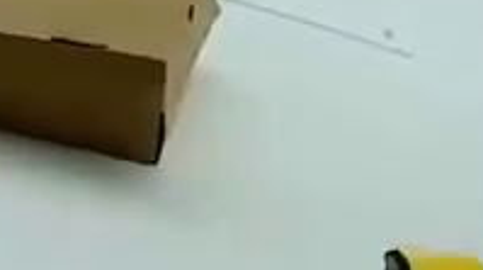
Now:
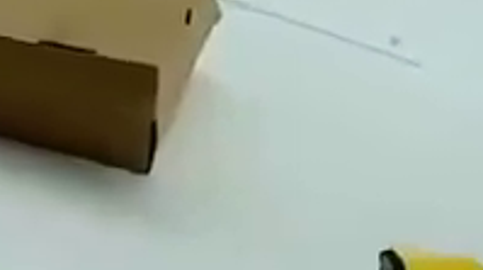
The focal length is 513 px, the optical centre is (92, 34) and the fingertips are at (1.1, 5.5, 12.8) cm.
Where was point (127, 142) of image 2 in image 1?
[136, 134]
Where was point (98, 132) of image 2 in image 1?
[107, 126]
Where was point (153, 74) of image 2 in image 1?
[161, 68]
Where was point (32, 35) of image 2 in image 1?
[43, 32]
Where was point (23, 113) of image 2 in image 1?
[32, 109]
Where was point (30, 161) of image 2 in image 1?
[39, 156]
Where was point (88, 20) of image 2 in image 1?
[94, 18]
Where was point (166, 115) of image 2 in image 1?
[172, 108]
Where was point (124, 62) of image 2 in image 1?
[134, 56]
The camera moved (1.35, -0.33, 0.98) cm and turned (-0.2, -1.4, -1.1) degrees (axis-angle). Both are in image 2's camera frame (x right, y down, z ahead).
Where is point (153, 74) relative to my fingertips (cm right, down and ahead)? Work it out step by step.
In image 1: (161, 68)
Lens distortion: small
Without the rotation = (161, 68) rotated by (0.2, 1.4, 1.1) degrees = (173, 68)
Shift in x = 173 - 153 = 20 px
Pixels from centre = 173 - 92 = 81 px
Depth = (focal length * move right - pixels from centre * move ahead) / shift = (513 * 1.35 - 81 * 0.98) / 20 = (692.55 - 79.38) / 20 = 613.17 / 20 = 30.7 cm
Right of the camera = (x - centre x) * depth / focal length = (153 - 92) * 30.7 / 513 = 3.7 cm
Down from the camera = (y - centre y) * depth / focal length = (74 - 34) * 30.7 / 513 = 2.4 cm
From the fingertips = (right, down, depth) - fingertips = (3.7, 2.4, 30.7) - (1.1, 5.5, 12.8) = (2.6, -3.1, 17.9) cm
Between the fingers? no
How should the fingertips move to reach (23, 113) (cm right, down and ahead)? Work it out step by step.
In image 1: (32, 109)
Lens distortion: small
Without the rotation = (32, 109) rotated by (0.2, 1.4, 1.1) degrees = (43, 106)
Shift in x = 43 - 23 = 20 px
Pixels from centre = 43 - 92 = -49 px
Depth = (focal length * move right - pixels from centre * move ahead) / shift = (513 * 1.35 - (-49) * 0.98) / 20 = (692.55 - (-48.02)) / 20 = 740.57 / 20 = 37.0 cm
Right of the camera = (x - centre x) * depth / focal length = (23 - 92) * 37.0 / 513 = -5.0 cm
Down from the camera = (y - centre y) * depth / focal length = (113 - 34) * 37.0 / 513 = 5.7 cm
From the fingertips = (right, down, depth) - fingertips = (-5.0, 5.7, 37.0) - (1.1, 5.5, 12.8) = (-6.1, 0.2, 24.2) cm
Between the fingers? no
